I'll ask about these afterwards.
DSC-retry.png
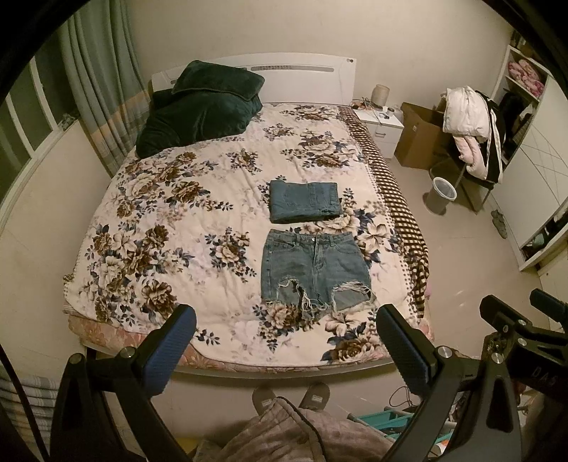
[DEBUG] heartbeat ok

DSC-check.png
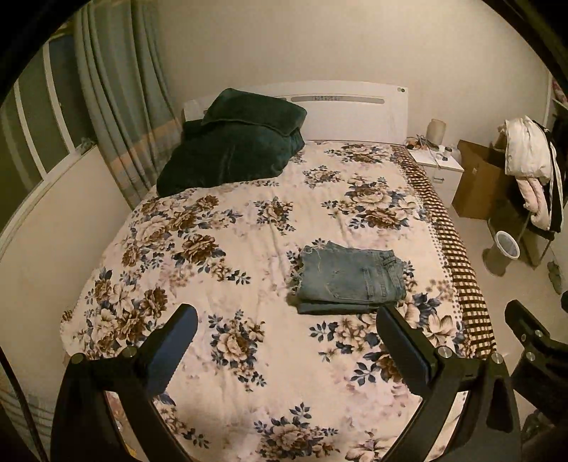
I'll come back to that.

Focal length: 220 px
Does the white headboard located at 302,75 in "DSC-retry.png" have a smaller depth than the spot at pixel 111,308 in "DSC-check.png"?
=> no
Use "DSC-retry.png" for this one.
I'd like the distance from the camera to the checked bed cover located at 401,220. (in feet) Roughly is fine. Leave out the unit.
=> 3
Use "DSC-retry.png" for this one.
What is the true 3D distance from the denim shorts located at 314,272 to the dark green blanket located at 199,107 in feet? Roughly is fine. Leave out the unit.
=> 4
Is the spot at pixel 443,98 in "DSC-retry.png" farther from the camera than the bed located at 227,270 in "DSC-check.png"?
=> yes
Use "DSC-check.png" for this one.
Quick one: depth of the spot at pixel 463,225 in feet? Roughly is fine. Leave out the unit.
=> 5
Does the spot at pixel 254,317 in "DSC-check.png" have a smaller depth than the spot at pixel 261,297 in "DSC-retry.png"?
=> yes
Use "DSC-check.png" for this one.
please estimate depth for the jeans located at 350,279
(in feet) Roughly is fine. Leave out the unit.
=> 2
